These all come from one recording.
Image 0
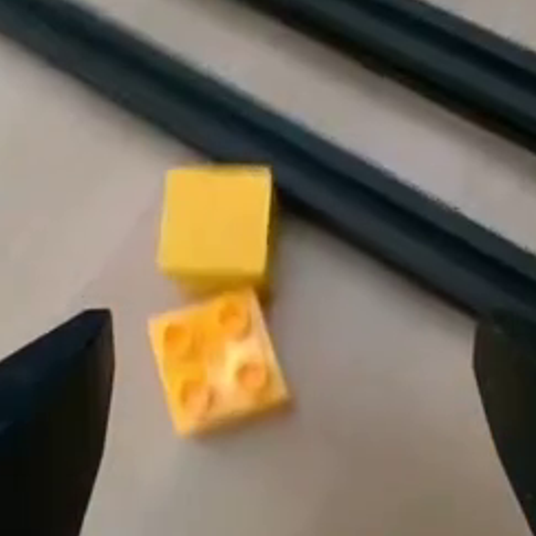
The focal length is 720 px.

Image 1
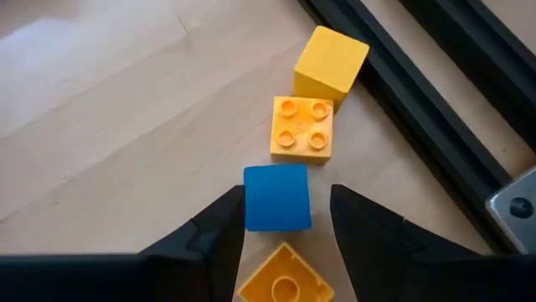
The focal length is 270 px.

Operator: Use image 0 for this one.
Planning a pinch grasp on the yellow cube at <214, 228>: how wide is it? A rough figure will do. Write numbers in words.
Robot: three centimetres
